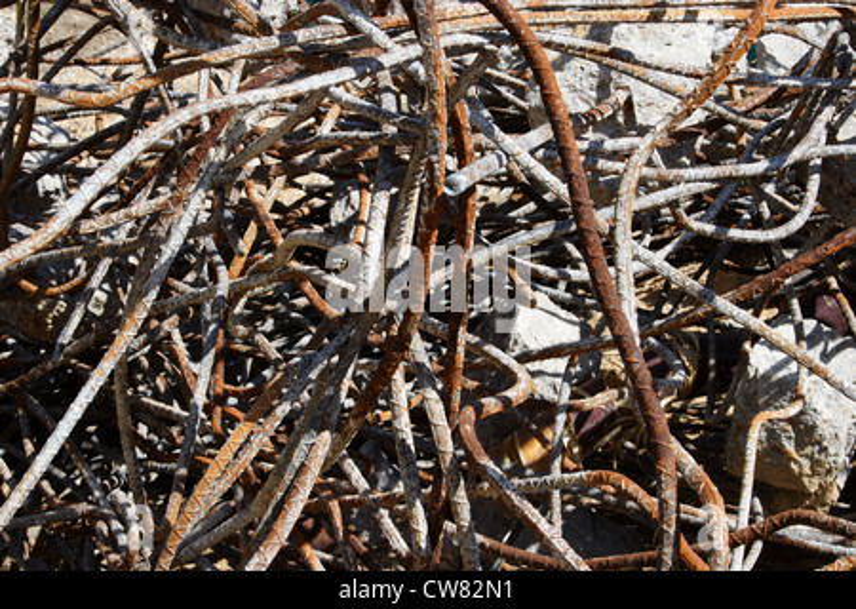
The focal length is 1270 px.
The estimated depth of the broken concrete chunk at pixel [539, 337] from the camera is 1.002 m.
